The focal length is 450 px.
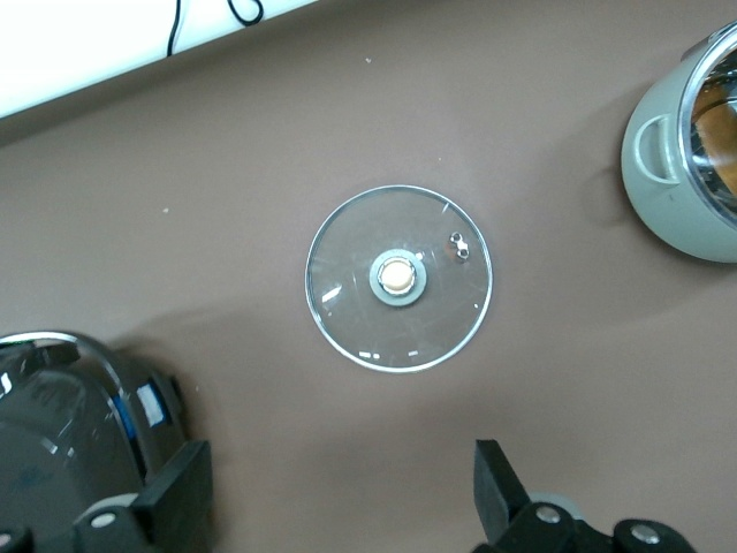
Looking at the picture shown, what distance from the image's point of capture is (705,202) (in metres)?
0.43

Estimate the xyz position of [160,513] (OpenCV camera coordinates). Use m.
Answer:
(-0.055, 0.060, 0.115)

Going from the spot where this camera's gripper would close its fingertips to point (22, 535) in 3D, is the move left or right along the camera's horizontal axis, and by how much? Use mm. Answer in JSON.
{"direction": "left", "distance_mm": 66}

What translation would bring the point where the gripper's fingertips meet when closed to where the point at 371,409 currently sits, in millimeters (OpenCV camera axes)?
(9, 103, 411)

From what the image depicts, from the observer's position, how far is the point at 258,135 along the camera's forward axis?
60.0 centimetres

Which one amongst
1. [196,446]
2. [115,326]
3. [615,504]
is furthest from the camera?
[115,326]

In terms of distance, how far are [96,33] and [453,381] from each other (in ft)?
2.08

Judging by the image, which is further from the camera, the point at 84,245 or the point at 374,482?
the point at 84,245

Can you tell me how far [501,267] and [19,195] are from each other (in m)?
0.68

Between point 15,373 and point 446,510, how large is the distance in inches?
20.33

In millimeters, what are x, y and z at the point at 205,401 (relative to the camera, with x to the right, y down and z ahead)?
(-223, 160, 594)

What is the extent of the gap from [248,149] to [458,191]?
0.943 feet

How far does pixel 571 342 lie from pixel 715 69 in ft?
1.09

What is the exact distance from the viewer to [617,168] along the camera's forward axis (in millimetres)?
560

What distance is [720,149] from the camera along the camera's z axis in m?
0.51

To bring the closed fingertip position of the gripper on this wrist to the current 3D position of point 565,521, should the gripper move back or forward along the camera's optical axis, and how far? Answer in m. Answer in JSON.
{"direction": "back", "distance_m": 0.062}

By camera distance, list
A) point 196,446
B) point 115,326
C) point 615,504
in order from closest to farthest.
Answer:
point 196,446 → point 615,504 → point 115,326

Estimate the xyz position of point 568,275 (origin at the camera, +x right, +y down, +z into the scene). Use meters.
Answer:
(0.247, -0.007, 0.560)

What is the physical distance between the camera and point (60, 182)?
0.62 meters

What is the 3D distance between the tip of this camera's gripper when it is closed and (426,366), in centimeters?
41.7

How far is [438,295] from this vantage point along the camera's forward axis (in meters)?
0.57

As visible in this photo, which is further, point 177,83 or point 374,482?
point 177,83

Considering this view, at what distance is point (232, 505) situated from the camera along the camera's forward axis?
58.6 centimetres

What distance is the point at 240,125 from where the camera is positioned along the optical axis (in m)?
0.60

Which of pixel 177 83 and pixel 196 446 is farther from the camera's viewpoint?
pixel 177 83

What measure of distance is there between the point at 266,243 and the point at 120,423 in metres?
0.27

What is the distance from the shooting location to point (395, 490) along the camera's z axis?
1.865ft
